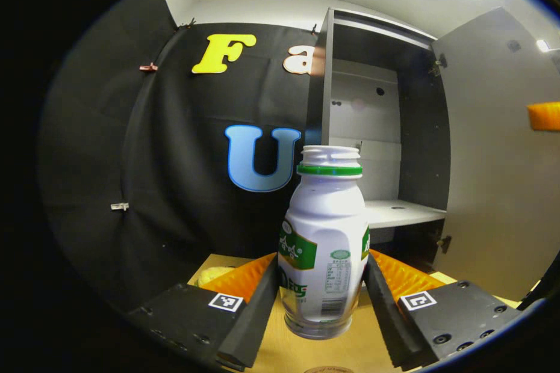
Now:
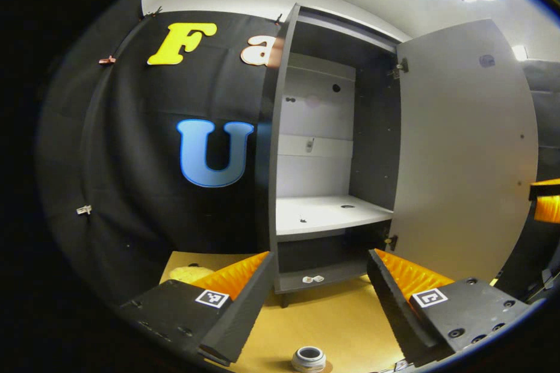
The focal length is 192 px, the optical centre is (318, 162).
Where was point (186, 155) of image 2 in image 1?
[234, 160]
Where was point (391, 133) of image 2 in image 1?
[438, 131]
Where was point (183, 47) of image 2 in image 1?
[226, 57]
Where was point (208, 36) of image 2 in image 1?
[248, 46]
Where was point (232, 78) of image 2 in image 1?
[277, 86]
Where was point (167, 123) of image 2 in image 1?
[215, 128]
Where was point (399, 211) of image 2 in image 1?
[452, 210]
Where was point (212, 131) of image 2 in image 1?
[260, 137]
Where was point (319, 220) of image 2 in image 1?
[367, 221]
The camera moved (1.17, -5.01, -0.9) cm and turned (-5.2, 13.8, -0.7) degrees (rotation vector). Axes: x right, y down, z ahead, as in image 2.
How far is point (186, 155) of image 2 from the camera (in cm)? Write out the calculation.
Match in image 1: (234, 160)
Lens distortion: too large to triangulate
Depth ≈ 64.3 cm
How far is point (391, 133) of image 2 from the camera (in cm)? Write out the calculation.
Match in image 1: (438, 131)
Lens distortion: too large to triangulate
Depth ≈ 55.7 cm
